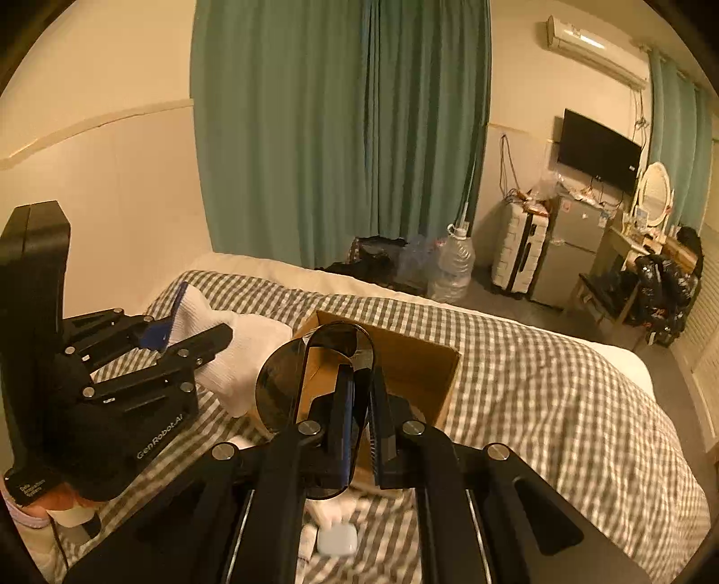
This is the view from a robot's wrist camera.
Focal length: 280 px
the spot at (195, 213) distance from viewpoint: 0.78m
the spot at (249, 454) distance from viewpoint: 0.07m
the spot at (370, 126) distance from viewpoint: 1.79m
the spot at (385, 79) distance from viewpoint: 1.60m
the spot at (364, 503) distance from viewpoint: 0.29m
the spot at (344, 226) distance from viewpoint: 1.97m
